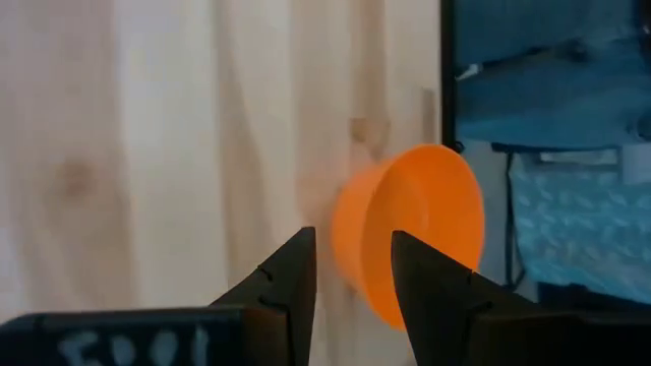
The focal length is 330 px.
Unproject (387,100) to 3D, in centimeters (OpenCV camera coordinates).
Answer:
(4.5, -6.6, 25.1)

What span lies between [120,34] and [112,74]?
2.0 centimetres

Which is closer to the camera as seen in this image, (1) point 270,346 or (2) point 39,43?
(1) point 270,346

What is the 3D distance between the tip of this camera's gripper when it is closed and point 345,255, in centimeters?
10.3

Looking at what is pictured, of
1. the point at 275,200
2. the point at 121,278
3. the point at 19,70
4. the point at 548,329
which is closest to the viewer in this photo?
the point at 548,329

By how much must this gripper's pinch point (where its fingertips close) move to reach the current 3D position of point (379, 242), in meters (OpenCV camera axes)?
(0.028, 0.022, 0.134)

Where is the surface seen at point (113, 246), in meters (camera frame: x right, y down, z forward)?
(-0.103, 0.029, 0.157)

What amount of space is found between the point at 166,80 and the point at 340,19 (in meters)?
0.122

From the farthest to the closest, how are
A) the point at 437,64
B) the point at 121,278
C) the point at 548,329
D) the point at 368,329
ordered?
the point at 437,64 → the point at 368,329 → the point at 121,278 → the point at 548,329

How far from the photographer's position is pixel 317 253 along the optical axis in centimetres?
22.4

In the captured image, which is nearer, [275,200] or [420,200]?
[275,200]

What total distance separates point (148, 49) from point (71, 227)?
0.298ft

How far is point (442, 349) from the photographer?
0.231ft

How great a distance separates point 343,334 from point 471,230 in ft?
0.392

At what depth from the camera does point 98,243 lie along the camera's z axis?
0.153 metres

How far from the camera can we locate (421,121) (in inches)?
10.80

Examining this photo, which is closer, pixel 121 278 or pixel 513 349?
pixel 513 349

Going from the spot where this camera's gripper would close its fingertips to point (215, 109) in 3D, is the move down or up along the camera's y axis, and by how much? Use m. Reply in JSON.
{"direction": "up", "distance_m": 0.061}

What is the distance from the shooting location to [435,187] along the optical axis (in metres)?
0.240

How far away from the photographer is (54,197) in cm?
14.3

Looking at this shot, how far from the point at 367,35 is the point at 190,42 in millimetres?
125

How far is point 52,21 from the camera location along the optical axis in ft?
0.457

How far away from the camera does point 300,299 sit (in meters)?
0.073

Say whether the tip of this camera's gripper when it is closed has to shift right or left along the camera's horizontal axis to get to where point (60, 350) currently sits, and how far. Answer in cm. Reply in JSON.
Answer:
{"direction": "left", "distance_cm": 4.0}

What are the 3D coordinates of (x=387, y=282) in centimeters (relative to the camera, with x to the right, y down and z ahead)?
(4.2, 6.8, 23.5)

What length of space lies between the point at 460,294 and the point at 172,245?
0.498ft

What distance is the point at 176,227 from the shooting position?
0.173 m
